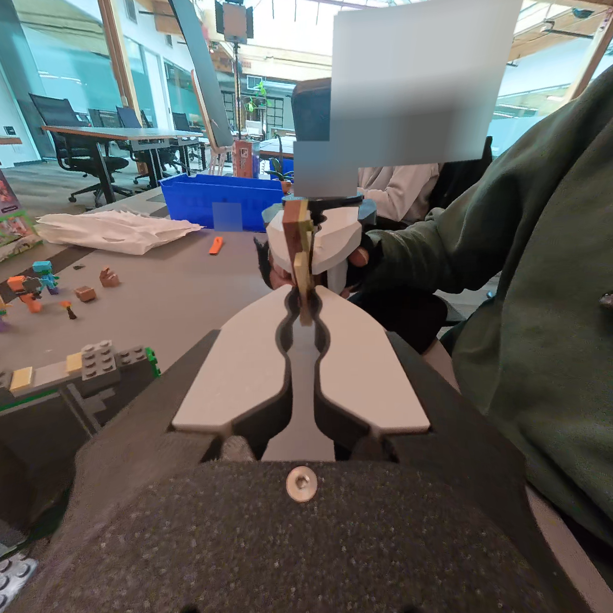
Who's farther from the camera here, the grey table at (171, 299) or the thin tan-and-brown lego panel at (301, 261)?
grey table

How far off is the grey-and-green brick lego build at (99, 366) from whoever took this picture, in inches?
6.1

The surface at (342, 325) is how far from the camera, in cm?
9.8

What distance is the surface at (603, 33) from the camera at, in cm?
347.1

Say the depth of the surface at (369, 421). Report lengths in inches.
2.5

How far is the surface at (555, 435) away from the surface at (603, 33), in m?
6.300

